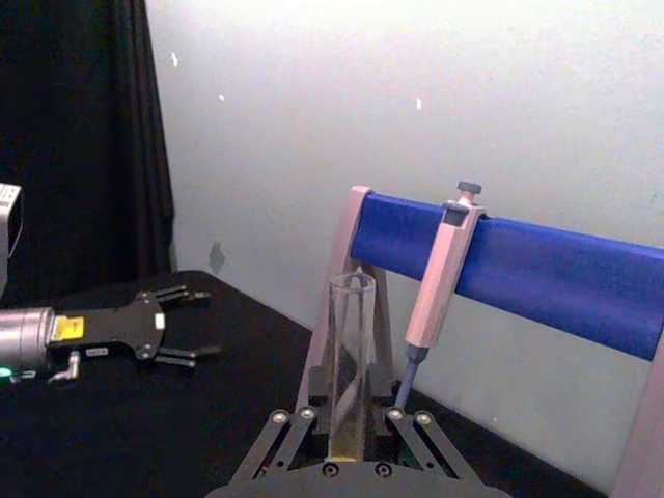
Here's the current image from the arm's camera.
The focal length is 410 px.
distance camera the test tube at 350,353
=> 13.8 centimeters
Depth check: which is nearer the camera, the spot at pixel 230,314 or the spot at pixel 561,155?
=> the spot at pixel 561,155
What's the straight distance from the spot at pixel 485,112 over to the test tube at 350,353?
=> 36.5 centimeters
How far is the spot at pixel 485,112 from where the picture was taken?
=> 41.8 centimeters
